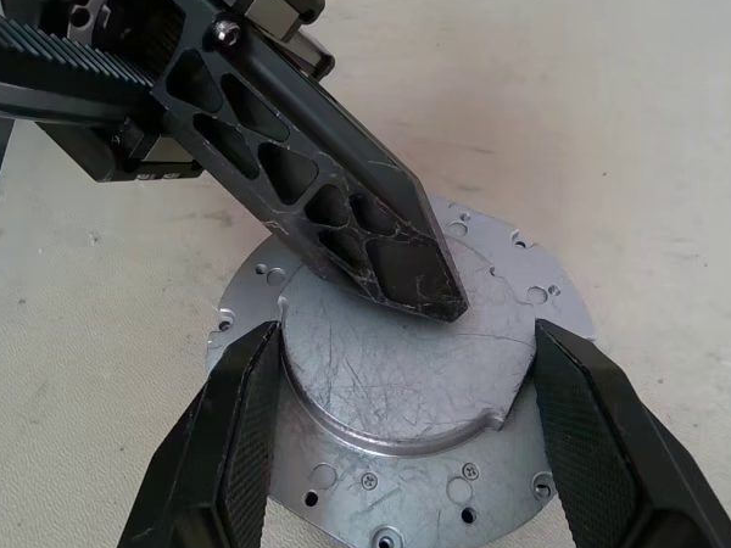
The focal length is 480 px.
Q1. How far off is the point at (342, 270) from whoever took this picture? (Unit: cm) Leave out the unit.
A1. 10.0

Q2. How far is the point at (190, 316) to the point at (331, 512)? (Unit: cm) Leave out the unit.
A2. 9.7

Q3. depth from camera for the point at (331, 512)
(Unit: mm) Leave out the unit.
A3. 88

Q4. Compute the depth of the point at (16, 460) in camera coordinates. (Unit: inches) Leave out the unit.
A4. 5.6

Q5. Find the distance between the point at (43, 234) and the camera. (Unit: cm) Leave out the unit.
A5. 17.7

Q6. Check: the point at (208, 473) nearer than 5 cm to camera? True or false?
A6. false

